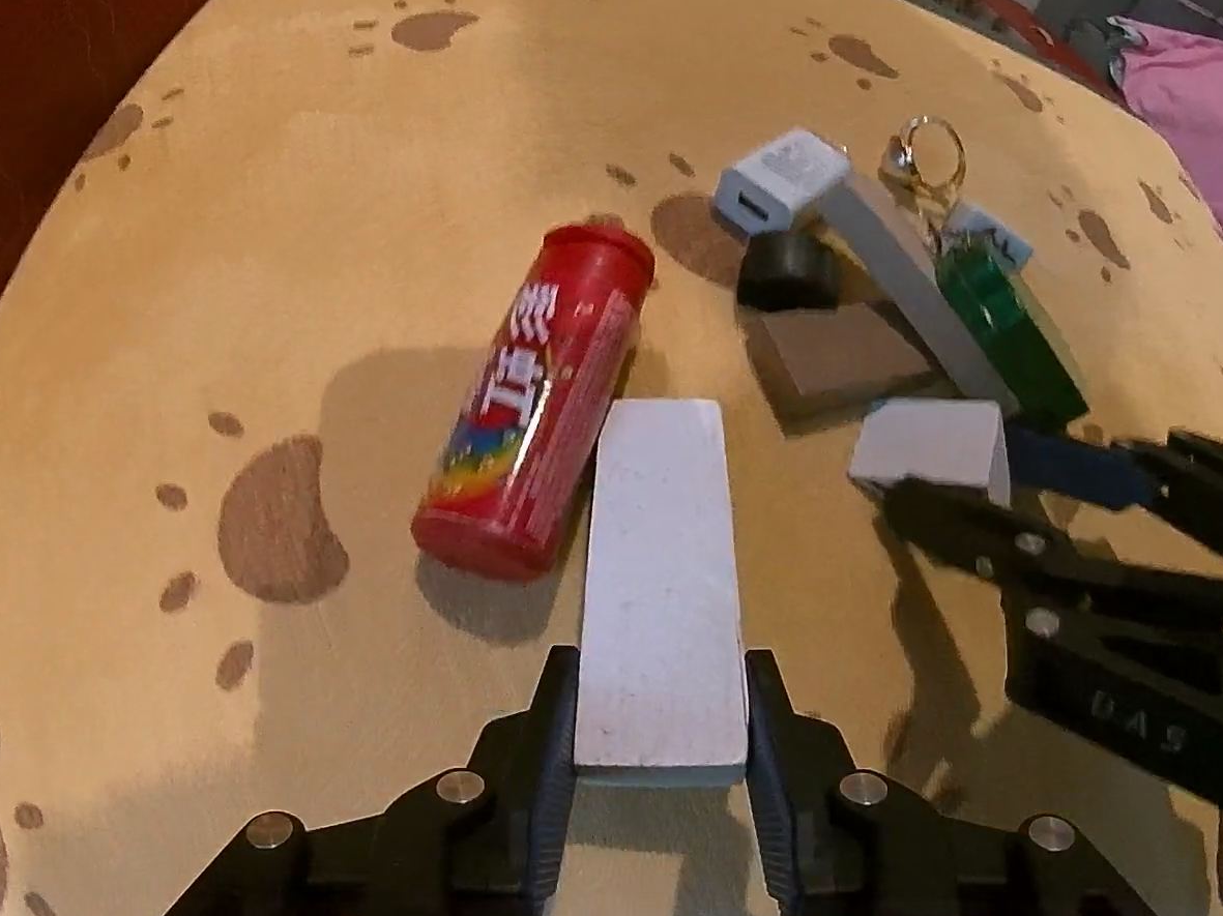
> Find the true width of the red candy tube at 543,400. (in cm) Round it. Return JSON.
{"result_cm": 3}
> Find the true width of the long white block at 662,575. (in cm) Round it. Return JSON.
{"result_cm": 3}
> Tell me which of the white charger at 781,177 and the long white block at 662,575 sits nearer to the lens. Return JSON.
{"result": "long white block"}
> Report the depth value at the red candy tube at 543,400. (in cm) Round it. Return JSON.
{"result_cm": 13}
